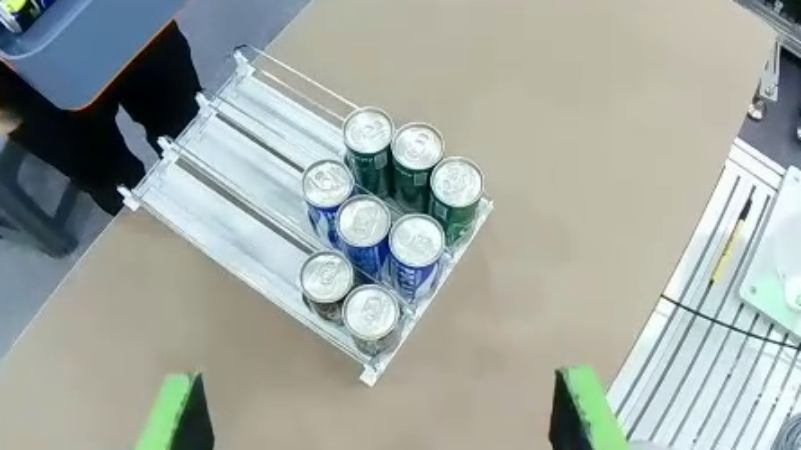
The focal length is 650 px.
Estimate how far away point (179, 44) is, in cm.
110.5
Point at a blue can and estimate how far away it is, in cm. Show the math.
Pixel: (366, 220)
Edge pixels: (339, 238), (387, 238)
Size in pixels = 387 - 339 = 48 px
True size ≈ 4.5 cm
Distance = focal length · true size / size in pixels = 650 · 4.5 / 48 = 60.9 cm
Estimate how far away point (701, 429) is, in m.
0.757
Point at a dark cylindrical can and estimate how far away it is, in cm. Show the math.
Pixel: (458, 180)
Edge pixels: (431, 200), (478, 202)
Size in pixels = √((478 - 431)² + (202 - 200)²) = 47 px
True size ≈ 4.4 cm
Distance = focal length · true size / size in pixels = 650 · 4.4 / 47 = 60.9 cm
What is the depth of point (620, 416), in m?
0.775
